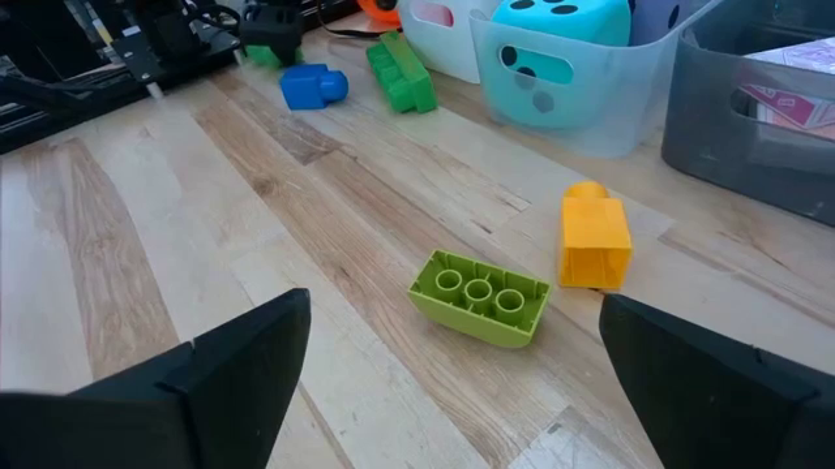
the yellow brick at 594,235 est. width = 3.3 centimeters
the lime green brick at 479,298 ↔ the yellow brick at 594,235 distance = 6.6 centimeters
